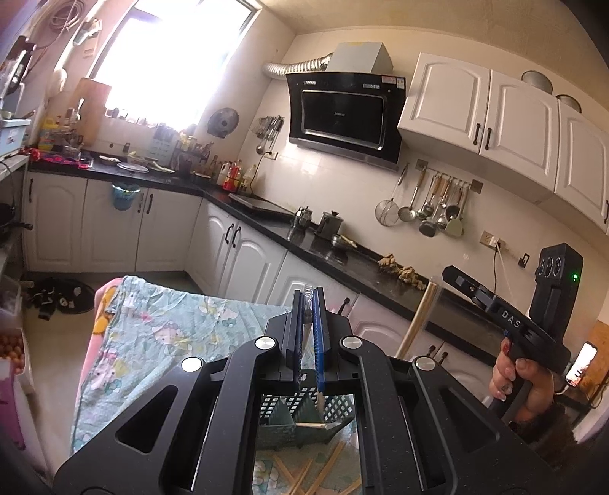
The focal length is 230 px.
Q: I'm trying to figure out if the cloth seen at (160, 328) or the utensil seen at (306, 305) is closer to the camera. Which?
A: The utensil.
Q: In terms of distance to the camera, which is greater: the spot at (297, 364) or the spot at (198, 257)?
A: The spot at (198, 257).
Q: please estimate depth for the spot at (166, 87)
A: Approx. 4.5 ft.
